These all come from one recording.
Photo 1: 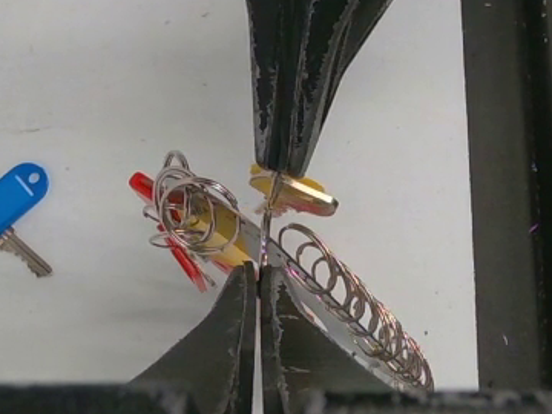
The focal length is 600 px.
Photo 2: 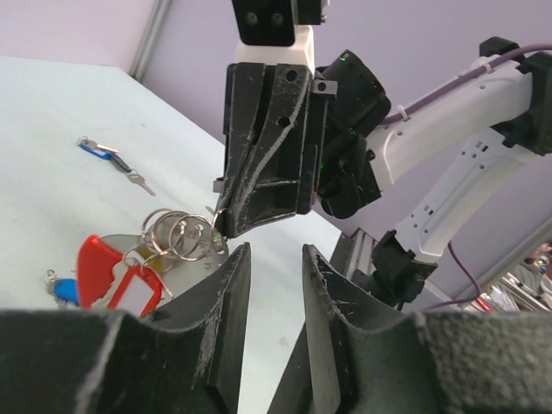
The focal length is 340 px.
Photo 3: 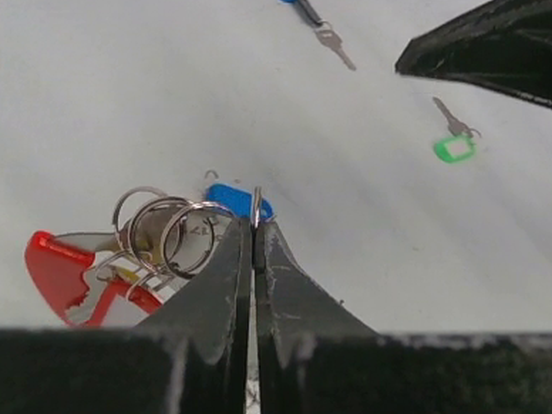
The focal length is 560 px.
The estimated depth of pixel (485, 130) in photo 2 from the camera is 0.408 m.
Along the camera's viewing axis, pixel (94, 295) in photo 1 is 0.288 m out.
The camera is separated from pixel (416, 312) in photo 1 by 0.283 m.
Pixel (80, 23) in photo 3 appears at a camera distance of 0.415 m.
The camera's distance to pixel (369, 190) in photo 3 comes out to 0.440 m.
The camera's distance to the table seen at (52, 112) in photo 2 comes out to 0.542 m.
